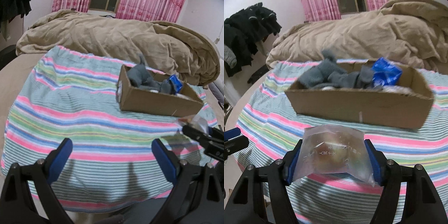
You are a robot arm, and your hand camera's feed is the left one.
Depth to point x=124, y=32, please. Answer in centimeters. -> about 39.7cm
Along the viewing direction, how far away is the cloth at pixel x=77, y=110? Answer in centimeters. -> about 21.0cm
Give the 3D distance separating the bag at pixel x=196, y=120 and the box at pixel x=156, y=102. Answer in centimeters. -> about 9.6cm
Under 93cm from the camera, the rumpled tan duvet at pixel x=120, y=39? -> yes
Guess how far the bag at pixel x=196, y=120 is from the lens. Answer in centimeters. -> about 14.5cm
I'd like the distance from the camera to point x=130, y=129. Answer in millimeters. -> about 209mm
